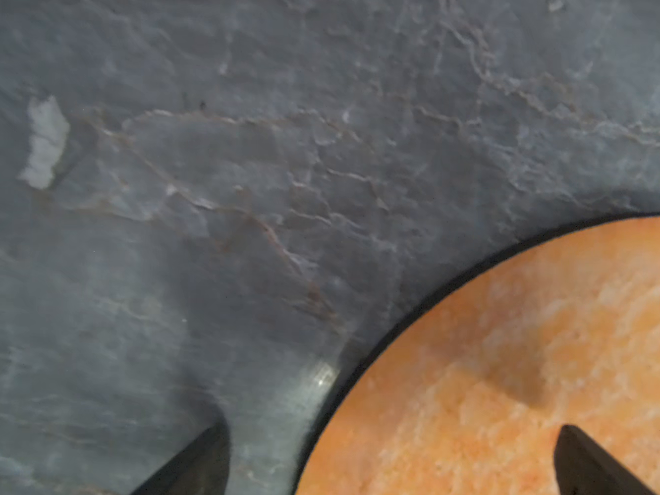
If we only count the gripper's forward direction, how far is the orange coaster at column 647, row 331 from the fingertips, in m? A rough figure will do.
0.02 m
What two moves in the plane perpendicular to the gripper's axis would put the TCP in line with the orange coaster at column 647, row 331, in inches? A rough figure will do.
Right by 3 in / up by 1 in
